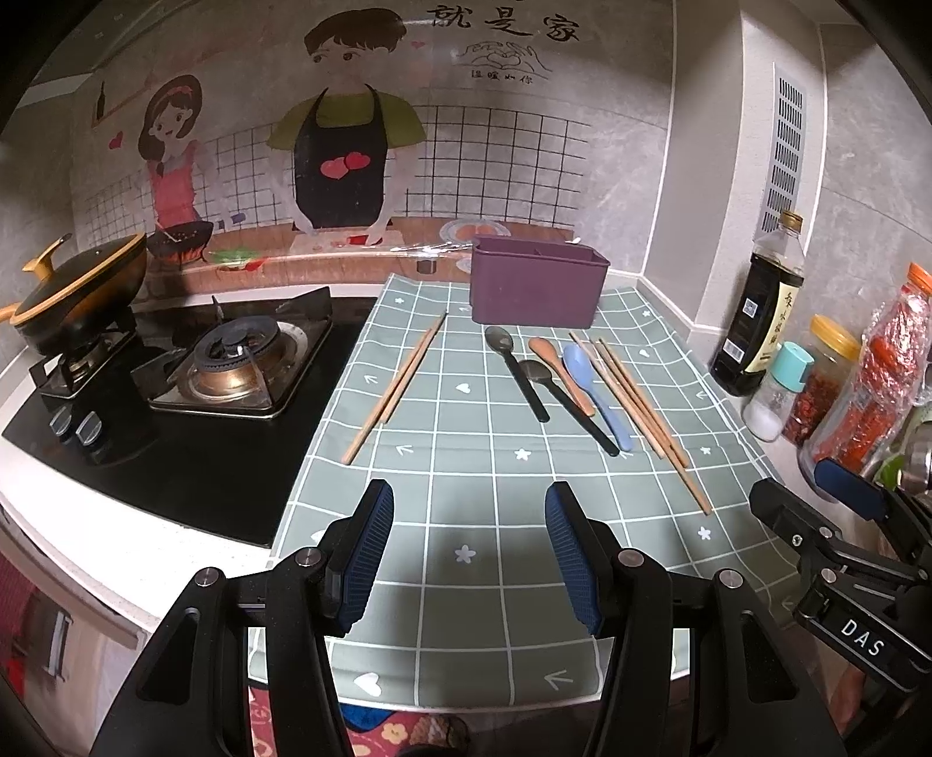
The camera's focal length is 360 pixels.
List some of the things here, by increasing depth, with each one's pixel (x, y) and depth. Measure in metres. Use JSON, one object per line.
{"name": "blue spoon", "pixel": [578, 364], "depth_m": 0.398}
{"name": "black spoon", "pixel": [536, 371], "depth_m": 0.405}
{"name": "wooden chopstick", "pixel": [625, 377], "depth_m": 0.406}
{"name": "wooden chopstick", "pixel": [416, 354], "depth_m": 0.409}
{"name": "brown spoon", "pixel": [542, 347], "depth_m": 0.433}
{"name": "purple plastic box", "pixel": [514, 281], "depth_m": 0.451}
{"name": "black spoon", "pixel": [498, 338], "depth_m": 0.455}

